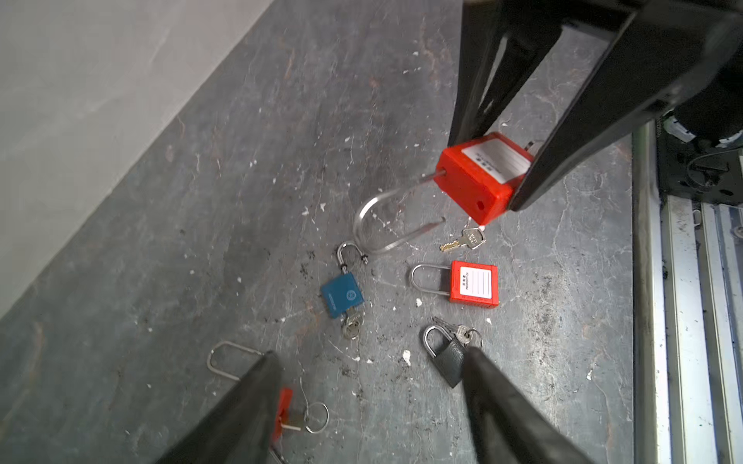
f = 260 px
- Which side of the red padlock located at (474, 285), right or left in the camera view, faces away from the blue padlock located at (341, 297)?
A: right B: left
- A
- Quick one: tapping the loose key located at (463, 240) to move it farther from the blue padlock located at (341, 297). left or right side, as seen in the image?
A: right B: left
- B
